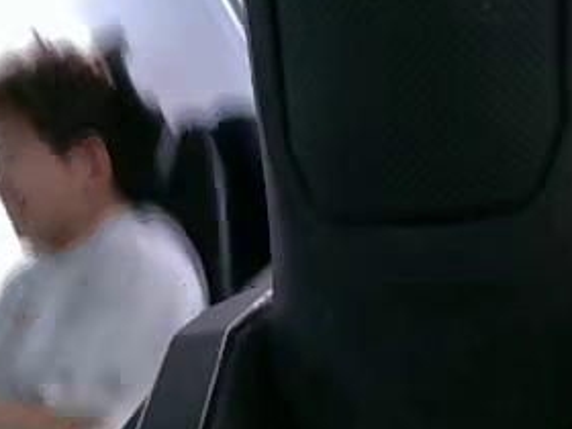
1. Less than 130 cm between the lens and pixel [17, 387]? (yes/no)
yes
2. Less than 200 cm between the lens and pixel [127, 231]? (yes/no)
yes
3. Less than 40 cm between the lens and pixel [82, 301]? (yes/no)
no
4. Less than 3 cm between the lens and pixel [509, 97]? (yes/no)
no
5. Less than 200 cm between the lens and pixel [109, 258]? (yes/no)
yes
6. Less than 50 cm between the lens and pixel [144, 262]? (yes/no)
no
